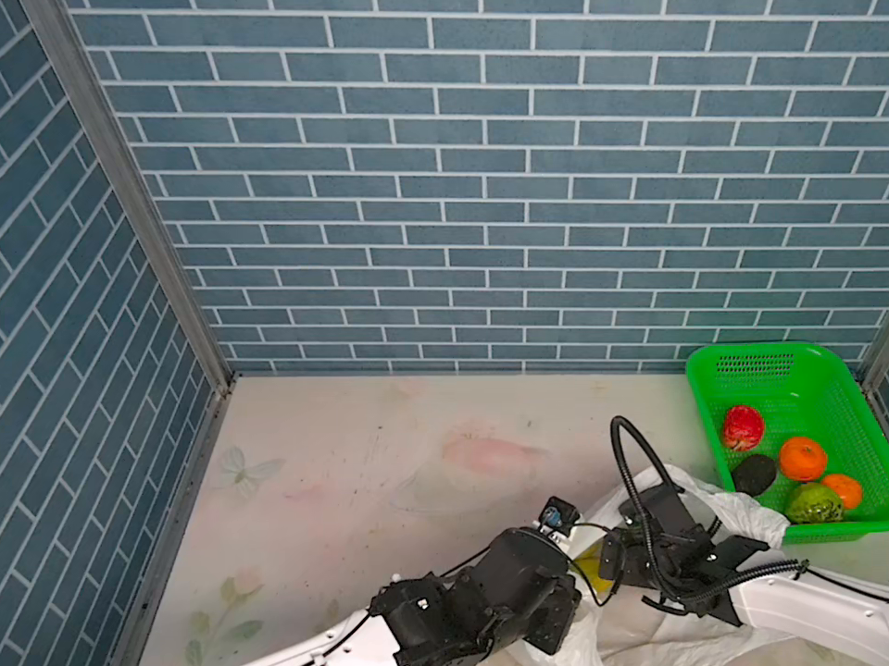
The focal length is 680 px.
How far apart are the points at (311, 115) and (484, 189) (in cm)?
25.2
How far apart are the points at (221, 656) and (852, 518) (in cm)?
92.6
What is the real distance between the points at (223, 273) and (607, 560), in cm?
77.6
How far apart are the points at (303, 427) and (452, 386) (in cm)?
27.0
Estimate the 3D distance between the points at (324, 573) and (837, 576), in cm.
69.8
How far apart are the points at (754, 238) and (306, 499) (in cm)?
81.0
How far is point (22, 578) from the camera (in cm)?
77.3
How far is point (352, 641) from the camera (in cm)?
51.0
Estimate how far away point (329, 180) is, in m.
0.983
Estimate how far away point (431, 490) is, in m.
1.088
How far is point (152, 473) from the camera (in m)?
1.054
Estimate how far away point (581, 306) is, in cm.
116.8
